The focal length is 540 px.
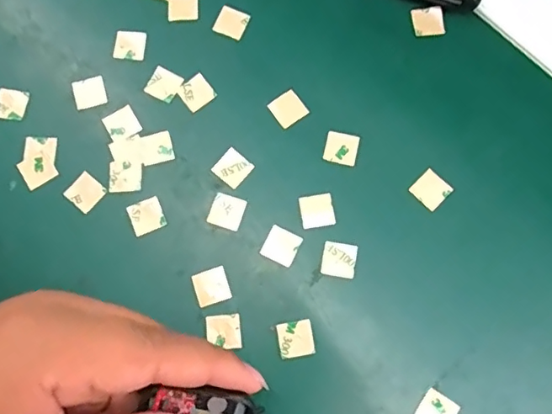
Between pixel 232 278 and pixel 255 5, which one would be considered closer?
pixel 232 278

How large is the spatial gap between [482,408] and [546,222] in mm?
90

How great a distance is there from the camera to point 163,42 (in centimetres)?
27.9

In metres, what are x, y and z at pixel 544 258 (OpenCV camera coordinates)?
(0.124, 0.024, 0.250)

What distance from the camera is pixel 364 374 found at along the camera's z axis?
239 millimetres

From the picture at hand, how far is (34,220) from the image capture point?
0.852 ft

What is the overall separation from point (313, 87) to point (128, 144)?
9.6 cm

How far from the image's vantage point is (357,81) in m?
0.272

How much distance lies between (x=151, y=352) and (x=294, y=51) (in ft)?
0.549

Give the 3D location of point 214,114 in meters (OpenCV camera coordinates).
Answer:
(-0.030, -0.046, 0.269)

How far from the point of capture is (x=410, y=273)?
25.1 centimetres

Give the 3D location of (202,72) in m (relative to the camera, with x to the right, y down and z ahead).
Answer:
(-0.037, -0.068, 0.273)

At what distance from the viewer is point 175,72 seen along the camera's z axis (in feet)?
0.902

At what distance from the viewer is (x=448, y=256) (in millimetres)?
252

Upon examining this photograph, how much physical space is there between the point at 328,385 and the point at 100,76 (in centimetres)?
18.6

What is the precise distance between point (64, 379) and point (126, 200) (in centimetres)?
10.4

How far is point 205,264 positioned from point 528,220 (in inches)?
6.01

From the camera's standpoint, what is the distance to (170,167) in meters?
0.261

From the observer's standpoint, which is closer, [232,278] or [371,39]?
[232,278]

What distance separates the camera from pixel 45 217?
0.852 ft

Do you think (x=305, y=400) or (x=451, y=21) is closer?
(x=305, y=400)
